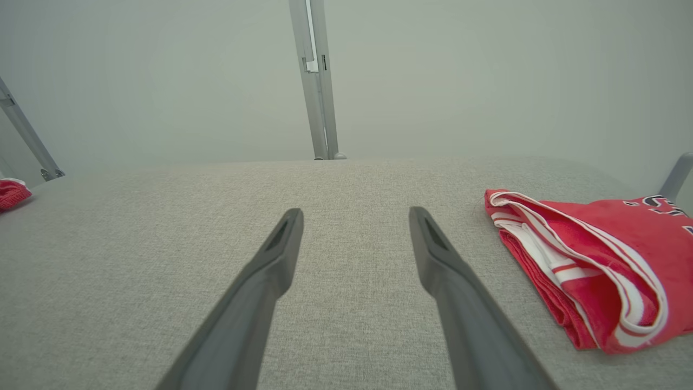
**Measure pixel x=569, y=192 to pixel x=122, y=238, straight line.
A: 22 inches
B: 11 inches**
A

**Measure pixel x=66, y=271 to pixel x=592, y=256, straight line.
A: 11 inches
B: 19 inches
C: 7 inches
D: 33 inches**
B

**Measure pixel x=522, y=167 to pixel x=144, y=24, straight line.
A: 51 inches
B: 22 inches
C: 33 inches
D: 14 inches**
C

